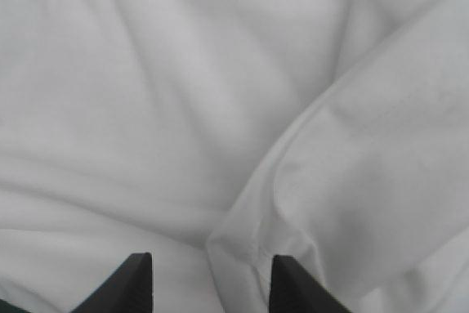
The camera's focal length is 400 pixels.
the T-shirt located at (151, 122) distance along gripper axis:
4.7 centimetres.
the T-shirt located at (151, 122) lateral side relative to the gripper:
Left.
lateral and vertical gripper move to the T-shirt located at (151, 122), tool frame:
Left by 2.2 centimetres / up by 3.9 centimetres.
